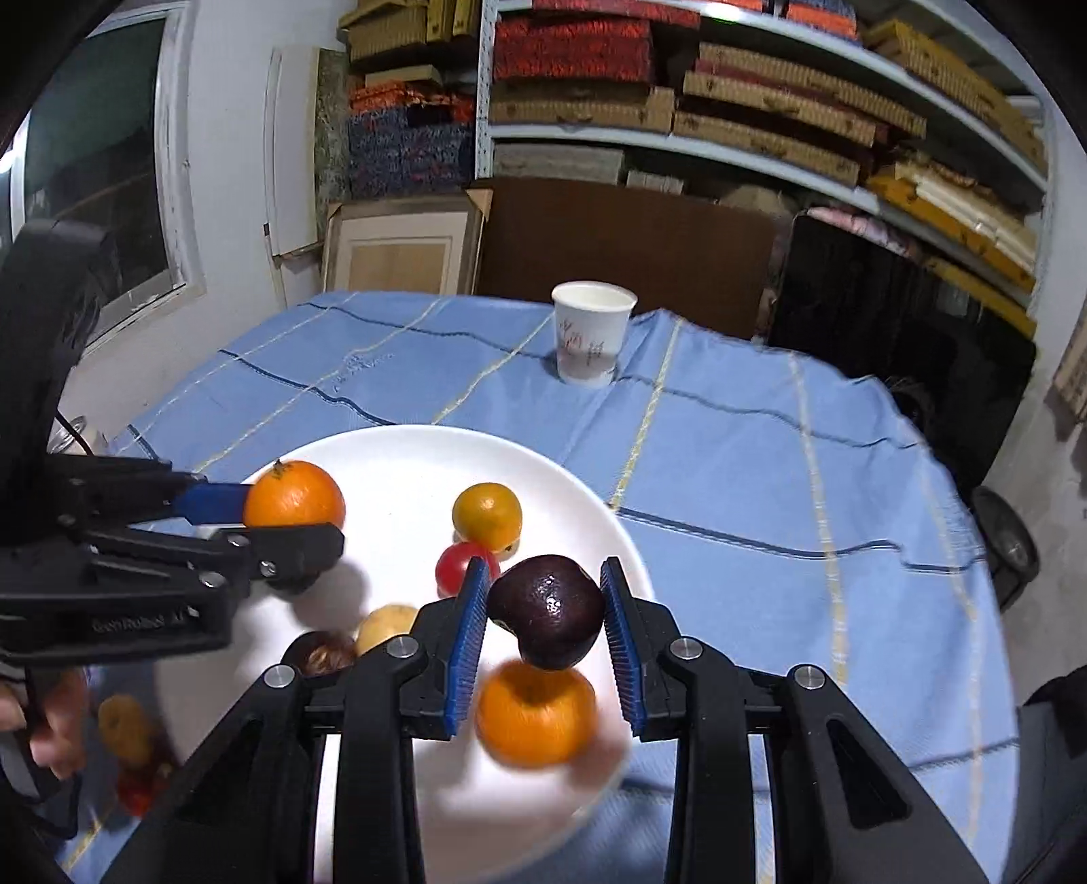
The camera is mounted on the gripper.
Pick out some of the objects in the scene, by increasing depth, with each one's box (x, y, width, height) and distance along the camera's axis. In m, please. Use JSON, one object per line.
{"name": "brown chestnut", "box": [487, 555, 118, 115], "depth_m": 0.104}
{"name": "white plate", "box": [156, 426, 497, 458], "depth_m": 0.118}
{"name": "brown chestnut", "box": [283, 631, 74, 46], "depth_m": 0.150}
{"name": "yellow potato", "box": [355, 604, 62, 52], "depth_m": 0.151}
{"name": "red cherry tomato", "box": [435, 541, 65, 57], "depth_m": 0.191}
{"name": "white paper cup", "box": [552, 281, 85, 106], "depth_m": 0.332}
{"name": "wooden picture frame", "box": [322, 193, 164, 102], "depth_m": 1.136}

